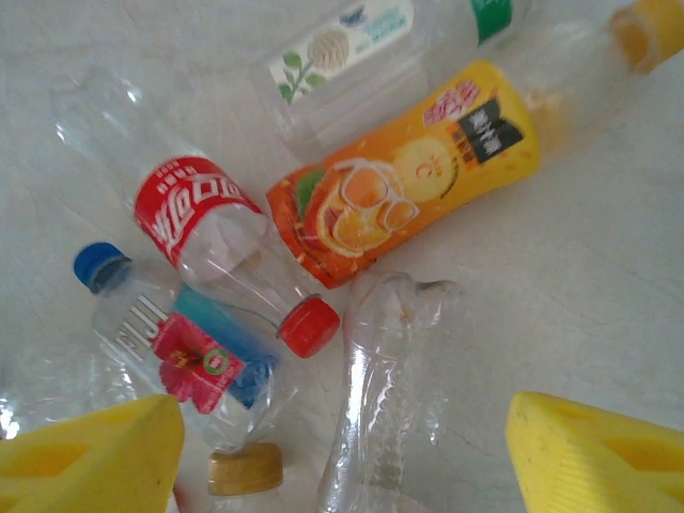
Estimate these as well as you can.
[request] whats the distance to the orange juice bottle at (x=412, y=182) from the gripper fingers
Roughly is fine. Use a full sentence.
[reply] The distance from the fingertips to the orange juice bottle at (x=412, y=182) is 12 centimetres.
